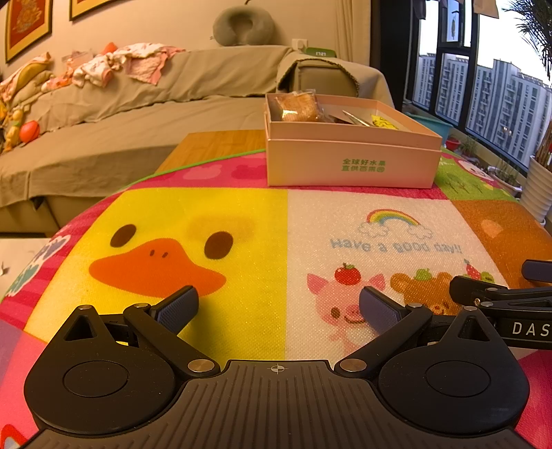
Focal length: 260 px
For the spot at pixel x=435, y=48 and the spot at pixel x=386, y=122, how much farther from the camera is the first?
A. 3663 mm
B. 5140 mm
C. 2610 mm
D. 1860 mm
D. 1860 mm

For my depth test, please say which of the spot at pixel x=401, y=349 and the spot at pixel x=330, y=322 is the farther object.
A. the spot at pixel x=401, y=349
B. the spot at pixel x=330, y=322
B. the spot at pixel x=330, y=322

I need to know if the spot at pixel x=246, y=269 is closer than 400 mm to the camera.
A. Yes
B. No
A. Yes

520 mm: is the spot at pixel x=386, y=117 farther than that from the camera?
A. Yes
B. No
B. No

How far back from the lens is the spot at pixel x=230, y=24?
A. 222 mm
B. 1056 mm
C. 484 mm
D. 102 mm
B. 1056 mm

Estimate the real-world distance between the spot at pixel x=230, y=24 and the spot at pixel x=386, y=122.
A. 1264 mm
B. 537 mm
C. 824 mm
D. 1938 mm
A. 1264 mm

